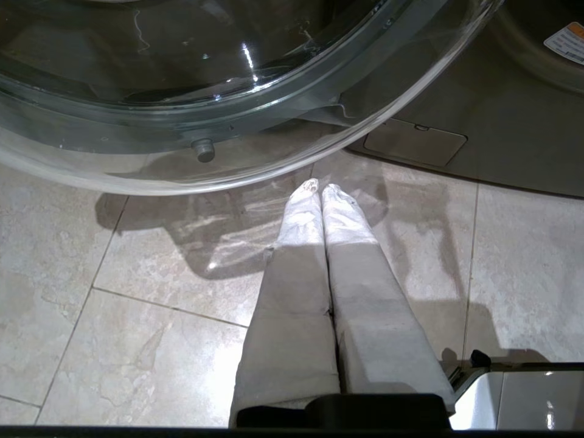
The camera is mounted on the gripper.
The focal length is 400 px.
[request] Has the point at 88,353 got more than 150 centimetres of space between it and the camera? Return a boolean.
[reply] false
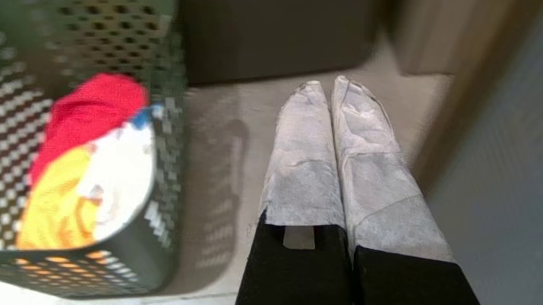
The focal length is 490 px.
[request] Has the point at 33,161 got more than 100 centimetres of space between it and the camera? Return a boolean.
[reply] false
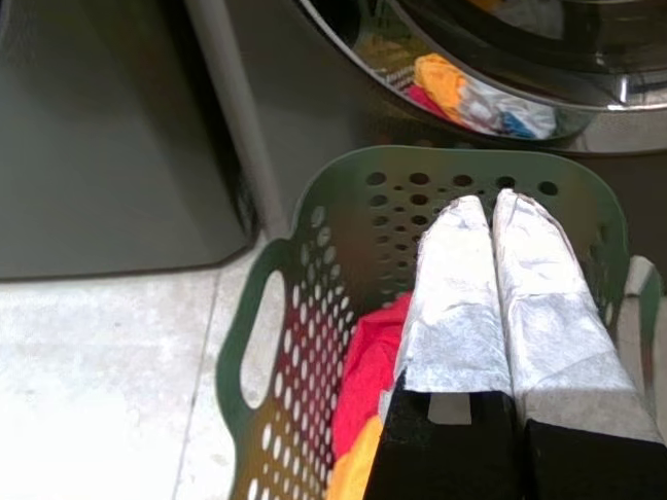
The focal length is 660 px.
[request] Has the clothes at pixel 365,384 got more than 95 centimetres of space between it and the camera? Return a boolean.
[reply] false
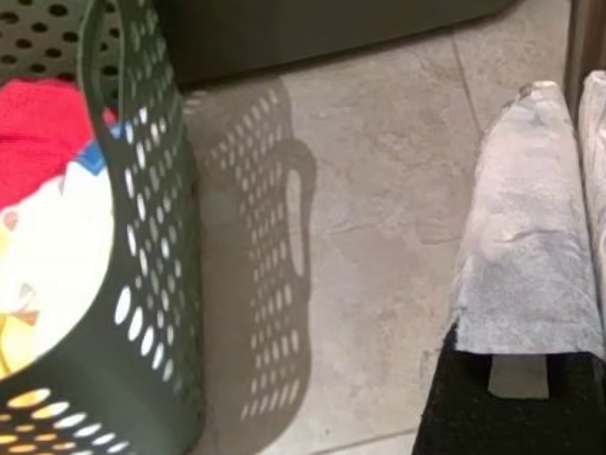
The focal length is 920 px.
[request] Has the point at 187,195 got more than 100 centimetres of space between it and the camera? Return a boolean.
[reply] false
